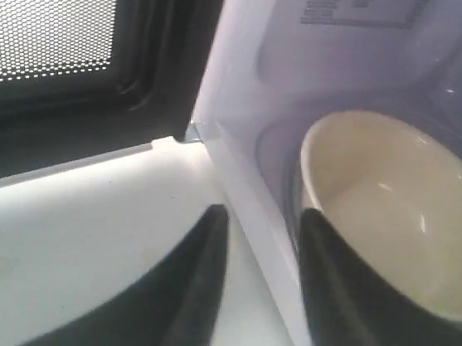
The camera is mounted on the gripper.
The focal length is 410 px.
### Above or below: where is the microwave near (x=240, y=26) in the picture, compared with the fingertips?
above

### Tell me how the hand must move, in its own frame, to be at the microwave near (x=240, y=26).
left 0.5 inches, up 1.7 inches and forward 6.6 inches

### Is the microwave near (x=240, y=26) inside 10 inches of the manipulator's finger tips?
yep

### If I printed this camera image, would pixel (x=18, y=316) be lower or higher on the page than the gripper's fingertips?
lower

